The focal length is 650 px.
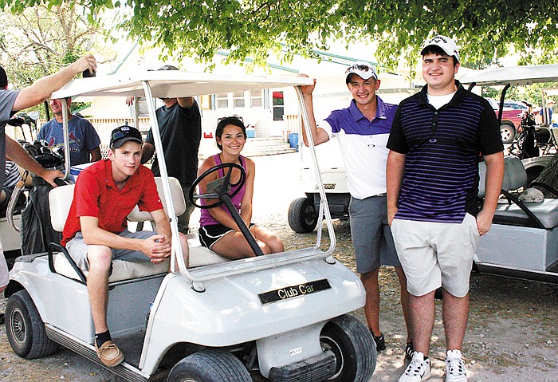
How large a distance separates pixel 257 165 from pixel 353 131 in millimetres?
13157

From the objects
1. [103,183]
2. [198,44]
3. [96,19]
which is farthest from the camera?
[198,44]

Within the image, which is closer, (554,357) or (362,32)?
(554,357)

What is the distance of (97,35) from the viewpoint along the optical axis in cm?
3014

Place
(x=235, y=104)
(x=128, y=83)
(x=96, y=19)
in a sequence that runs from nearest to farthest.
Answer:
(x=128, y=83) < (x=96, y=19) < (x=235, y=104)

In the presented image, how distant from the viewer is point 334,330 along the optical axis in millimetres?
3379

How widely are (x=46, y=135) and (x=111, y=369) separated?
343cm

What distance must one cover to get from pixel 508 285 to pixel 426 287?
2.51 metres

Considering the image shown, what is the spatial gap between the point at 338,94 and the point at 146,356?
6.60 meters

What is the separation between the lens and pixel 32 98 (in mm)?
3270

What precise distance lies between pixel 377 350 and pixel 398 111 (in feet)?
5.12

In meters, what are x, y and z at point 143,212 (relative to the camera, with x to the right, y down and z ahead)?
(-0.86, 0.14, 4.09)

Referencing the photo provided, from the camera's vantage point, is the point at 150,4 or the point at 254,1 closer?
the point at 150,4

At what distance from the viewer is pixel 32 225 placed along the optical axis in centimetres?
434

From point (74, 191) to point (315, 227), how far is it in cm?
494

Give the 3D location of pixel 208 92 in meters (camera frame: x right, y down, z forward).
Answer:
(-0.46, -0.64, 4.23)

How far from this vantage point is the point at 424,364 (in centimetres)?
357

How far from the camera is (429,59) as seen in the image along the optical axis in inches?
133

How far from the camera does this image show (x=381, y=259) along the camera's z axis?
13.3 ft

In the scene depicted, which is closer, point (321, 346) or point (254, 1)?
point (321, 346)

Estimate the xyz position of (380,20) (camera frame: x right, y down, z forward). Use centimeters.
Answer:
(108, -181, 689)

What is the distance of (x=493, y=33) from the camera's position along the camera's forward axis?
787 centimetres

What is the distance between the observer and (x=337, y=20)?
7.44m
